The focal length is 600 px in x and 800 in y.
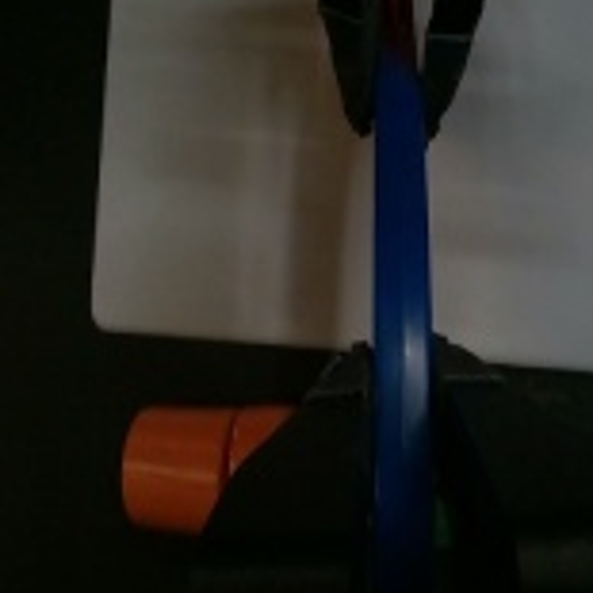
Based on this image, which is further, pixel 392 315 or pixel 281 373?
pixel 281 373

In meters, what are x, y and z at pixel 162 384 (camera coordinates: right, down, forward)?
(-0.053, 0.027, 0.249)

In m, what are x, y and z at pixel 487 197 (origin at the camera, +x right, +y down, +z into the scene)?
(0.075, -0.029, 0.228)

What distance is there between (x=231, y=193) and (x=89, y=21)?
0.084 m

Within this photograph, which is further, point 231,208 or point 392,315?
point 231,208

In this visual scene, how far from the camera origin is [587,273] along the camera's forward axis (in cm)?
22.0

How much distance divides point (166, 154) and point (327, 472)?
184 millimetres

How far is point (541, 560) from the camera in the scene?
0.227 ft

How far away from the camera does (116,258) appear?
252mm

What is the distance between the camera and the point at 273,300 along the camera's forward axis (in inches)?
9.42

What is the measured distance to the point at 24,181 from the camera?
0.865 ft

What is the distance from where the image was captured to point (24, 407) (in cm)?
26.0

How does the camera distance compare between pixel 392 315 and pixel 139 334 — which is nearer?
pixel 392 315

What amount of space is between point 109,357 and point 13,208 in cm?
6.3

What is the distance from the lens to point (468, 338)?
8.99 inches

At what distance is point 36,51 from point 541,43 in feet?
0.683

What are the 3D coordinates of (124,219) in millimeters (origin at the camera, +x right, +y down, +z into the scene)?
(-69, -23, 252)

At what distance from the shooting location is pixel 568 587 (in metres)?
0.068

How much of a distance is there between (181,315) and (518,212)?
0.136 m

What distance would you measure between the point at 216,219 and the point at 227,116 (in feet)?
0.103

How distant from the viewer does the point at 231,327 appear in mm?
242
